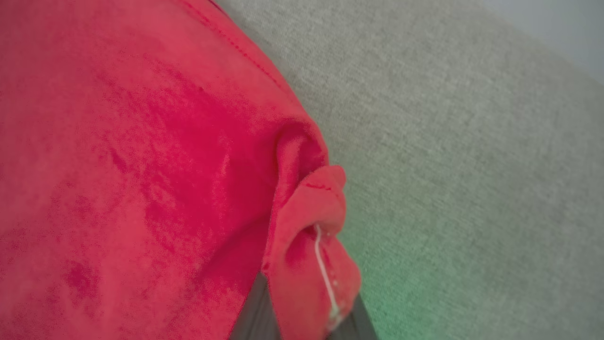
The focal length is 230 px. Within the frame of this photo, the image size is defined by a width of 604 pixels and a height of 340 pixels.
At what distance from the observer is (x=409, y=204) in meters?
0.115

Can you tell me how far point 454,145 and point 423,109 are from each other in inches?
0.94

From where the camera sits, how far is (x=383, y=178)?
0.382ft

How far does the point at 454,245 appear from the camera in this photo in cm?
11.2

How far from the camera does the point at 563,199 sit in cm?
11.0

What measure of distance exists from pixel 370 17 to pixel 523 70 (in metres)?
0.085

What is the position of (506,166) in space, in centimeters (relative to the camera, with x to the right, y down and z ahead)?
(10.3, -1.1, 11.4)

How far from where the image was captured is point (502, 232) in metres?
0.110

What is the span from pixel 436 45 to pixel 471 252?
107 mm

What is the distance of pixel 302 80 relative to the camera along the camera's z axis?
122 millimetres

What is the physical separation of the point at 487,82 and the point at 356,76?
0.068m

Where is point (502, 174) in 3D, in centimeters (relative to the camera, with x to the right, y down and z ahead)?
(10.0, -0.7, 11.4)

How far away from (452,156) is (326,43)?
0.088m

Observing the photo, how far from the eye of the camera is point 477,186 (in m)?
0.115

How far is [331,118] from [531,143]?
0.338ft

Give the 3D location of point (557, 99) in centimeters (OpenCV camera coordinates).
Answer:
(13.3, -4.6, 11.5)

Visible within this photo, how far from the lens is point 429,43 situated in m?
0.121

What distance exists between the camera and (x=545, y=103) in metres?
0.115
